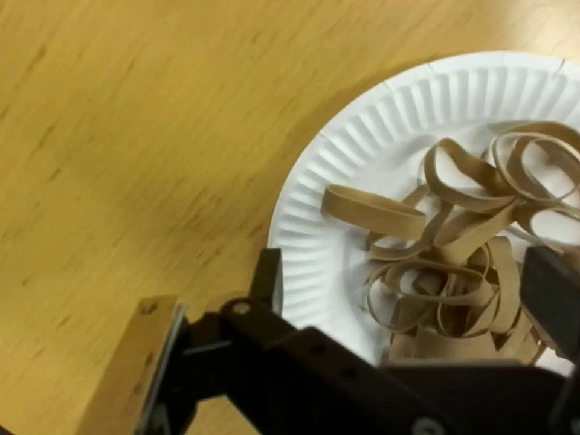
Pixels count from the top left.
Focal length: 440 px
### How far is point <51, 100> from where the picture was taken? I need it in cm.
26.0 cm

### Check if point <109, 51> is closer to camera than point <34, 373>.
yes

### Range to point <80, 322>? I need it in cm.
29.8 cm

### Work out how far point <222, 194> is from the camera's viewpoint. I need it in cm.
25.8 cm

